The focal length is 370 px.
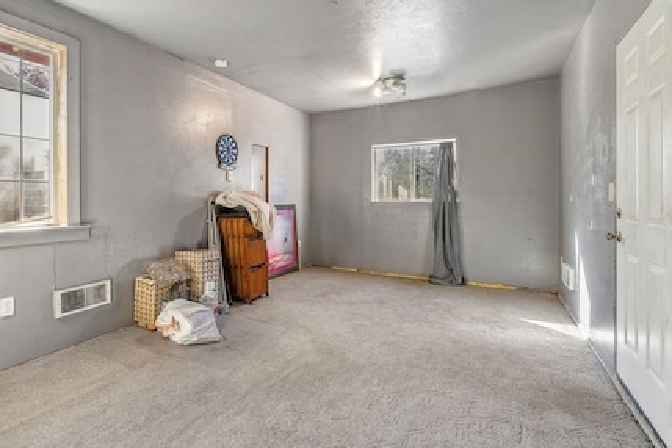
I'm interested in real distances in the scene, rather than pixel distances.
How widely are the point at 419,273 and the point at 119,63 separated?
454 cm

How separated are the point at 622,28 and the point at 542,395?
2119 mm

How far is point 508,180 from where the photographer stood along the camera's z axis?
16.5ft

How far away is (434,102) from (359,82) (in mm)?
1361

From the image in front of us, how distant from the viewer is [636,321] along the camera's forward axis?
2230mm

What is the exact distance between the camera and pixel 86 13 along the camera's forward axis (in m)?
2.43

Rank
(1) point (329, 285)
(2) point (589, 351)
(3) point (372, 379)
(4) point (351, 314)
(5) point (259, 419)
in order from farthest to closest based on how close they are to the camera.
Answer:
(1) point (329, 285) → (4) point (351, 314) → (2) point (589, 351) → (3) point (372, 379) → (5) point (259, 419)

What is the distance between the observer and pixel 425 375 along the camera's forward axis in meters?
2.58

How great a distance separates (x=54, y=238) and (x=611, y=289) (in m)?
3.70

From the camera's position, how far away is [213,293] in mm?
3452

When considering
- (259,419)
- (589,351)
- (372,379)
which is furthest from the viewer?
(589,351)

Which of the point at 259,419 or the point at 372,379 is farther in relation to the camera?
the point at 372,379

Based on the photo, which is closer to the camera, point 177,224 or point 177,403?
point 177,403

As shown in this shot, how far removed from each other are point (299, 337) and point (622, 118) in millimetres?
2548

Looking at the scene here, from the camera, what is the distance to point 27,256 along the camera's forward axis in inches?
87.7

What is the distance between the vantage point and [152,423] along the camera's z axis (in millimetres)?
1816

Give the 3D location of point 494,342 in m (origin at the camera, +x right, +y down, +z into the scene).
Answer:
(1.17, 0.89, 3.23)

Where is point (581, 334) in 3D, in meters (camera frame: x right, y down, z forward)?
(1.92, 0.86, 3.49)

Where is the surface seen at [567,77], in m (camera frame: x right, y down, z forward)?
(2.26, -1.51, 4.03)

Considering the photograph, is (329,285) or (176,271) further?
(329,285)

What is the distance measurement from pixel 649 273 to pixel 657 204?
34 cm

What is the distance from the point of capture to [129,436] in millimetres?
1708

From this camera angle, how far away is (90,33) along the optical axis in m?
2.52
